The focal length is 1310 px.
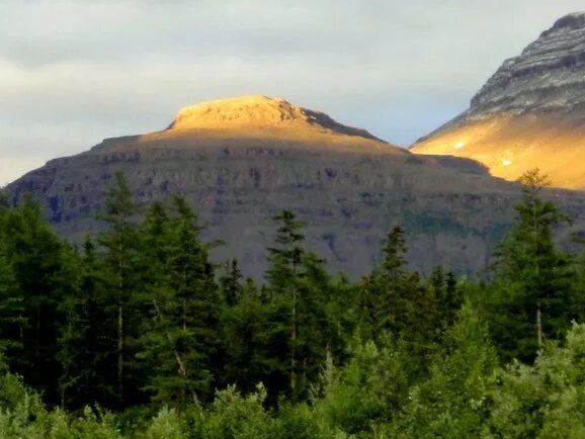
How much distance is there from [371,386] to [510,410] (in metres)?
27.0

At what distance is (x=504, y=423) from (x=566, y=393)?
458cm

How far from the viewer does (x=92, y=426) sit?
168 feet

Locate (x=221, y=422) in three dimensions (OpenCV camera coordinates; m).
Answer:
(-4.02, 11.33, 74.49)

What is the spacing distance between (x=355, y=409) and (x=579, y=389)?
2819 cm

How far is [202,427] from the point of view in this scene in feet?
238

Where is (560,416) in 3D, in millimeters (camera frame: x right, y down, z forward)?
(9319, 6824, 46696)

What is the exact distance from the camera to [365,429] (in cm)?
7497

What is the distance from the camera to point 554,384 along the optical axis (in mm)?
50715

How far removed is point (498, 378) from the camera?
5658 centimetres

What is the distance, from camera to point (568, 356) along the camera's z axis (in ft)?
168

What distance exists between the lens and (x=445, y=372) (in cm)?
6960

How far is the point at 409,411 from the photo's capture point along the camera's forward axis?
224ft

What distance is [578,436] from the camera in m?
42.4

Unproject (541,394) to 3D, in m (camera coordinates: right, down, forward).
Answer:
(9.42, 6.60, 50.57)

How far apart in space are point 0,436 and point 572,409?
20605 mm
